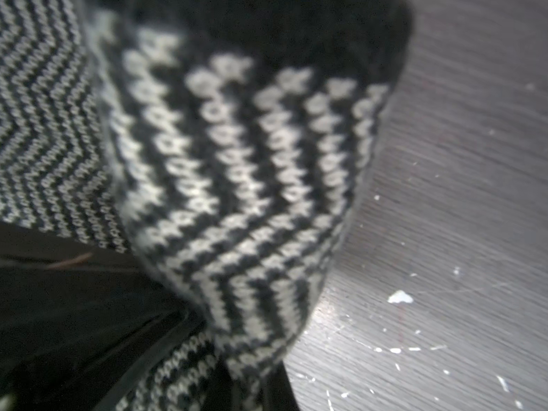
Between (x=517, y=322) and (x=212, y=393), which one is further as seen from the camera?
(x=517, y=322)

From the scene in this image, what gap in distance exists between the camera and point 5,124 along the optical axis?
3.96 inches

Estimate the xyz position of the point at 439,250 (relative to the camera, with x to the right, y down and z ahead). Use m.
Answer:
(0.076, 0.020, 0.114)

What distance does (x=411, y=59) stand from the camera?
0.101 meters

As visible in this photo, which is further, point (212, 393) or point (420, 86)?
point (420, 86)

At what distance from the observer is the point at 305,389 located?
70 mm

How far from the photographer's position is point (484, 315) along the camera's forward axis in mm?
117

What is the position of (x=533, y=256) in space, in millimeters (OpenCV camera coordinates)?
(113, 21, 110)

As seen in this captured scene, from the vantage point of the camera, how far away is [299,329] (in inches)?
2.86

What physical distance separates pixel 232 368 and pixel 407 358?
0.105 metres

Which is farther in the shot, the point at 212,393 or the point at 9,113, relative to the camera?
the point at 9,113

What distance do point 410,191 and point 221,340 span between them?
0.098 meters

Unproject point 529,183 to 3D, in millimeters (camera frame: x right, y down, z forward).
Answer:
(106, -9, 105)

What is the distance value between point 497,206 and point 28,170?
212mm

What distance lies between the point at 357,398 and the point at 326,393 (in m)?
0.094

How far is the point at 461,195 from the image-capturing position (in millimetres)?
109

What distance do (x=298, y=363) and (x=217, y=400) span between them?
29 mm

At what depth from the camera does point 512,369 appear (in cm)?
12.1

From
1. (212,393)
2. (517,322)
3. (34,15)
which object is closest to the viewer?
(212,393)

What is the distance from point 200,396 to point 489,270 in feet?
0.456

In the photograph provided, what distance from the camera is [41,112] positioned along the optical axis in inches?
3.91

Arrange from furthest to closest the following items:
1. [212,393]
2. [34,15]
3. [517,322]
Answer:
[517,322] > [34,15] > [212,393]

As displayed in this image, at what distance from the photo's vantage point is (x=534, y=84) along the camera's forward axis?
0.099m
